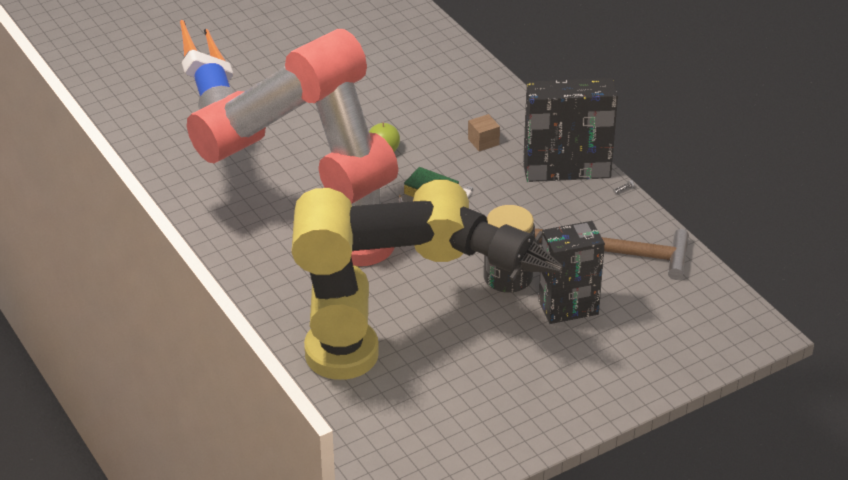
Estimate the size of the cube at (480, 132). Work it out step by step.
Physical size ≈ 6.3 cm
Endpoints: (468, 137), (499, 127)
Apparent size = sqrt((499 - 468)^2 + (137 - 127)^2) = 33 px
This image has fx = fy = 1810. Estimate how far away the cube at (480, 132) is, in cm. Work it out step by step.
Depth = focal length * physical size / apparent size = 1810 * 6.3 / 33 = 345.5 cm
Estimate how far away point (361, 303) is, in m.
2.952
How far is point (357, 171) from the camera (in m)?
3.116
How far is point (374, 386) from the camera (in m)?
3.011
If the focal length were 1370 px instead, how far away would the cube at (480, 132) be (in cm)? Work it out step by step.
Depth = focal length * physical size / apparent size = 1370 * 6.3 / 33 = 261.5 cm
